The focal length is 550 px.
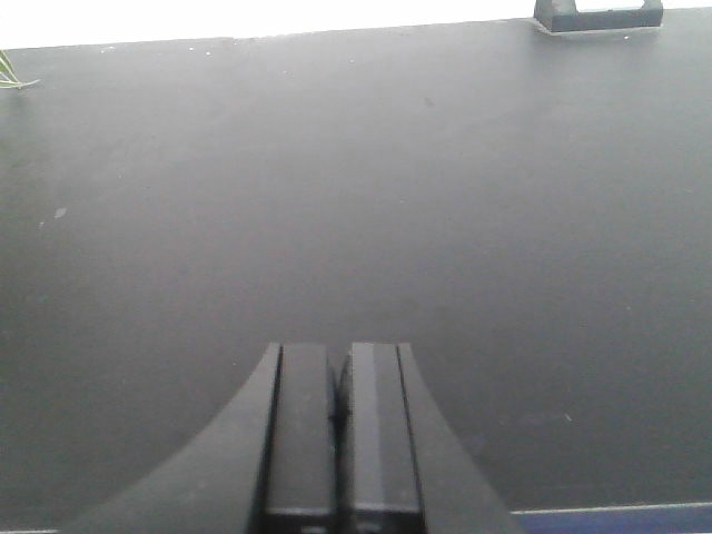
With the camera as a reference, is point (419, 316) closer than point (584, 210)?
Yes

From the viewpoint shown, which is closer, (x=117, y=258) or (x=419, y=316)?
(x=419, y=316)

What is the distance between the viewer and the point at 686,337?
28.5 centimetres

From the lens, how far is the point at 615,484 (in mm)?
231

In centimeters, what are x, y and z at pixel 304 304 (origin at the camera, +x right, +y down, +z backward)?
(-2.3, 3.7, -32.6)

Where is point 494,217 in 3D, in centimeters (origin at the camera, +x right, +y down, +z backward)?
(10.8, -1.8, -39.1)

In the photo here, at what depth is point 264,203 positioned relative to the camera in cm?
43.3

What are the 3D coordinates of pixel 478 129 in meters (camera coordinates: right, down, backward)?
(0.127, -0.105, -0.514)

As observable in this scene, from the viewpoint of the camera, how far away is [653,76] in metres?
0.59

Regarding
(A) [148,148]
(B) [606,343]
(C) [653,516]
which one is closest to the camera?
(C) [653,516]

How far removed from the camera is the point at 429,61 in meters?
0.69

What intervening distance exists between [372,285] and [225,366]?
3.97 inches

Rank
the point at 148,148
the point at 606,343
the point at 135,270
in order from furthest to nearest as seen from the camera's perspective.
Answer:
the point at 148,148, the point at 135,270, the point at 606,343

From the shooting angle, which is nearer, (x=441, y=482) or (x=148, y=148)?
(x=441, y=482)

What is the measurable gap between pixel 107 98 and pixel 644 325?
609 mm

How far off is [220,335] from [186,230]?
0.12m

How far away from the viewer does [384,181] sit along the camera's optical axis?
1.465ft

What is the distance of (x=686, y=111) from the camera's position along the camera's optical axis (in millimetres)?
513

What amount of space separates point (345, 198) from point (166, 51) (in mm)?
563

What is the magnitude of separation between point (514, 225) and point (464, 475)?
324mm

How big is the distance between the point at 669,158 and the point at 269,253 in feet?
1.07

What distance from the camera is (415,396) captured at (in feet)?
0.32

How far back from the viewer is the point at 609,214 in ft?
1.26
